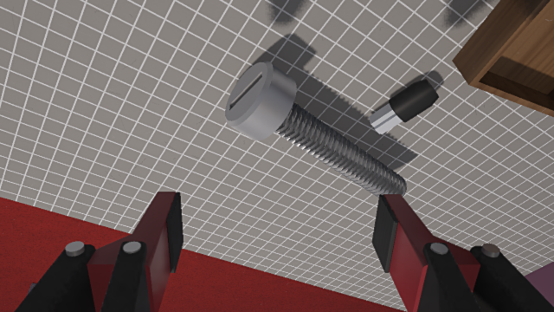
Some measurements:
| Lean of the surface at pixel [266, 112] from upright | 69° |
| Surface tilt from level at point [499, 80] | 89° |
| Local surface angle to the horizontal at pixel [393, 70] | 0° |
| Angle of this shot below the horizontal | 45° |
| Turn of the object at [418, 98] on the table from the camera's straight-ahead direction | 51° |
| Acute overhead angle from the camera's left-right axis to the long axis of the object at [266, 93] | 42° |
